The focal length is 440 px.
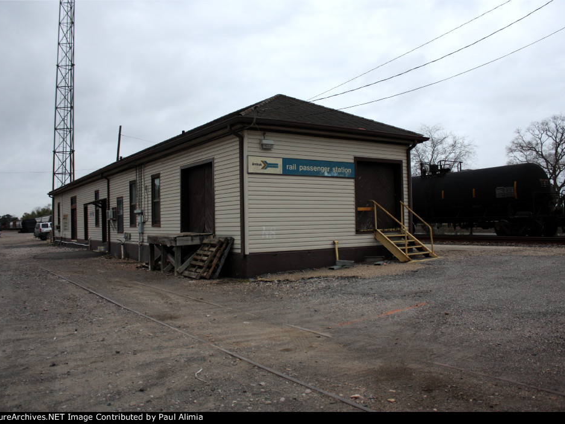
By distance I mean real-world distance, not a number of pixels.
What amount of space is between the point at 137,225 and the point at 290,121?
8890 millimetres

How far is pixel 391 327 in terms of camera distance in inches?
240

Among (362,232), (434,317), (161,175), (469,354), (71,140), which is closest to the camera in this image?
(469,354)

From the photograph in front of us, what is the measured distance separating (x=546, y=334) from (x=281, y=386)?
134 inches

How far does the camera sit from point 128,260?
58.2 feet

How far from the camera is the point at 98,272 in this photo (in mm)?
13723

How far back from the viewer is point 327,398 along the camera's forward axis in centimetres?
379

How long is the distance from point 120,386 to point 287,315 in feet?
11.2

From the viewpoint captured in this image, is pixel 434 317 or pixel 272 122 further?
pixel 272 122

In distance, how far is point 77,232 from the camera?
90.3 ft

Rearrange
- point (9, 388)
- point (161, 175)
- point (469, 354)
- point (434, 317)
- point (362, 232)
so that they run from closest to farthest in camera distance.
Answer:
point (9, 388) → point (469, 354) → point (434, 317) → point (362, 232) → point (161, 175)

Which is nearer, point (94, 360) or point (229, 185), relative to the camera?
point (94, 360)

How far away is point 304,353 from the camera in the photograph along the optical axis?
5154 millimetres

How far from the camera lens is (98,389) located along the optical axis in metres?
4.07

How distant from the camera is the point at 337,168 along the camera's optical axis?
41.7 ft

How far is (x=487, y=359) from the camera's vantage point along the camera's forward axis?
4.65 meters

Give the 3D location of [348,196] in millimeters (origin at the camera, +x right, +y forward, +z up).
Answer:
(1920, 12931, 443)

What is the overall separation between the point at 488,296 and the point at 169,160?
11076mm

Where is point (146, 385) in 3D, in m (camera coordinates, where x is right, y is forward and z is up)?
(-1.28, 4.15, -1.63)

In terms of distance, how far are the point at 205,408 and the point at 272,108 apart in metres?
10.1

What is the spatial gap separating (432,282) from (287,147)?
5.09 metres

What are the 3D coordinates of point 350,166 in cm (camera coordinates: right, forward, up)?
(198, 1299, 133)

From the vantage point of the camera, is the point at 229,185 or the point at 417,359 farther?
the point at 229,185
